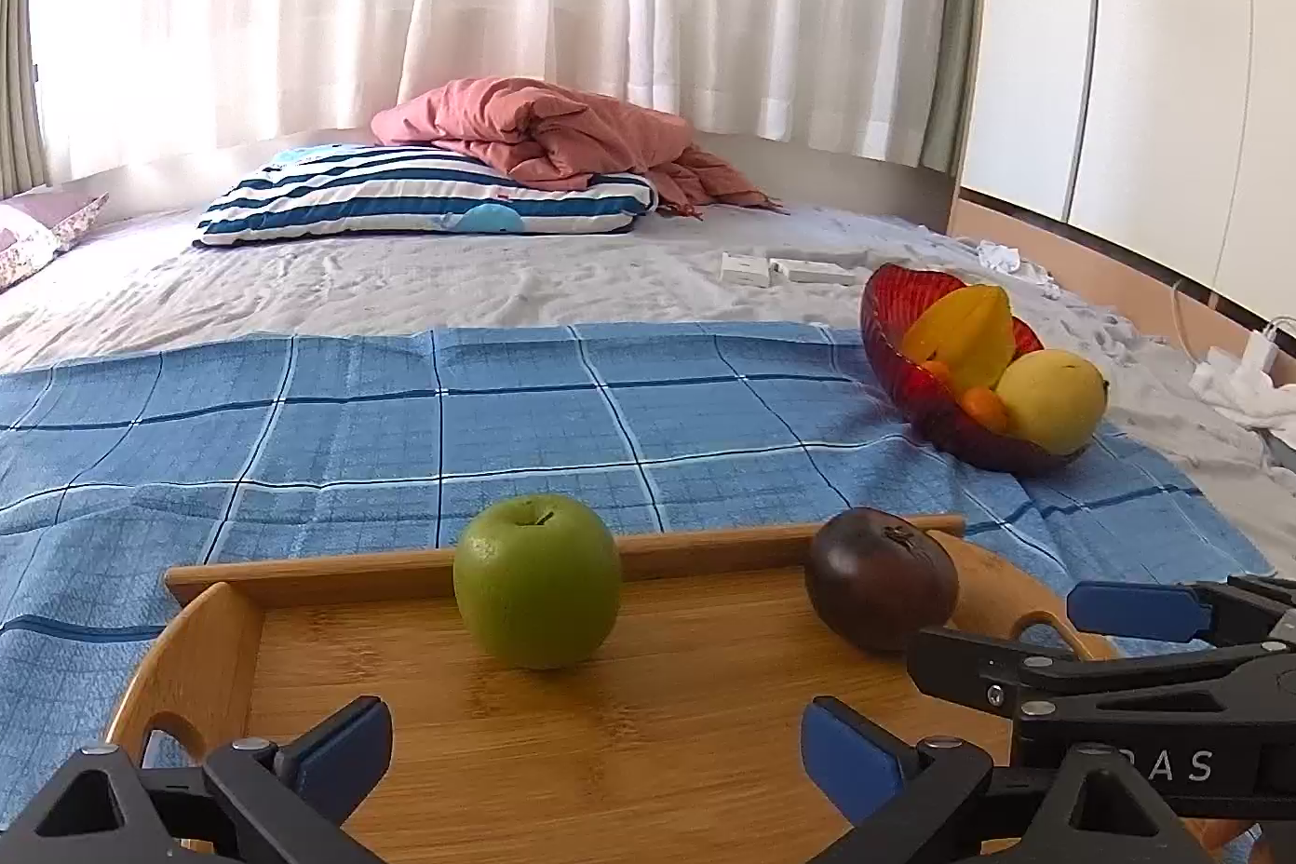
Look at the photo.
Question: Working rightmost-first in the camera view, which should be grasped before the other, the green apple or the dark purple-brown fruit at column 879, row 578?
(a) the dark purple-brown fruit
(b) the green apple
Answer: (a)

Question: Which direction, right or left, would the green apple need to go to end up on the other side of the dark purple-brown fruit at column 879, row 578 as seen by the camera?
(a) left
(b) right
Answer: (b)

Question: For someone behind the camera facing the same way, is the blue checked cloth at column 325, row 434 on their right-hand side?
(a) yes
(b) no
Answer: (b)

